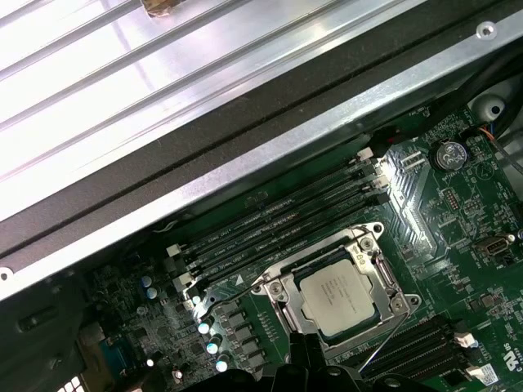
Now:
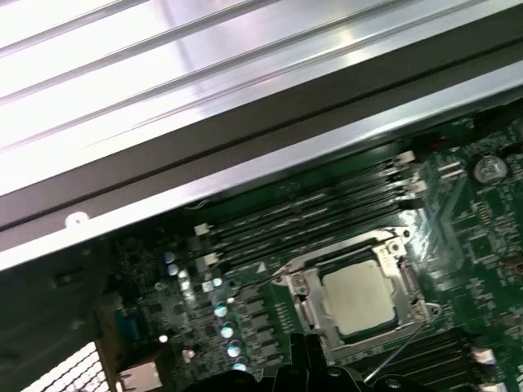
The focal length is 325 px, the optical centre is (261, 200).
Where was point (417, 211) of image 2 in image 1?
[385, 205]
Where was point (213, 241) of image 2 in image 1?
[188, 260]
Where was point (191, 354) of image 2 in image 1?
[180, 374]
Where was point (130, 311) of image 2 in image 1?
[115, 339]
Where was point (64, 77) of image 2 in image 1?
[23, 117]
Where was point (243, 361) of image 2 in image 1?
hidden
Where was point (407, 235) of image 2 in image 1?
[378, 230]
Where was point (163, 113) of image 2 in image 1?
[124, 139]
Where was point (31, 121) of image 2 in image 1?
out of view
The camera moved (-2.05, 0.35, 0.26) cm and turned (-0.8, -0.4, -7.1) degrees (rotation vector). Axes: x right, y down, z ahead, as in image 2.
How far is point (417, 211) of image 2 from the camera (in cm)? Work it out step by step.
In image 1: (385, 205)
Lens distortion: small
Without the rotation = (385, 205) rotated by (0.8, 0.4, 7.1) degrees = (386, 216)
Shift in x = 386 − 417 = -31 px
Pixels from centre = 386 − 261 = 125 px
Depth = (focal length × move right − pixels from centre × move ahead) ÷ shift = (325 × (-2.05) − 125 × 0.26) ÷ (-31) = (-666.25 − 32.5) ÷ (-31) = -698.75 ÷ (-31) = 22.5 cm
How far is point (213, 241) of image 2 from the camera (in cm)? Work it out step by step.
In image 1: (188, 260)
Lens distortion: small
Without the rotation = (188, 260) rotated by (0.8, 0.4, 7.1) degrees = (184, 246)
Shift in x = 184 − 213 = -29 px
Pixels from centre = 184 − 261 = -77 px
Depth = (focal length × move right − pixels from centre × move ahead) ÷ shift = (325 × (-2.05) − (-77) × 0.26) ÷ (-29) = (-666.25 − (-20.02)) ÷ (-29) = -646.23 ÷ (-29) = 22.3 cm
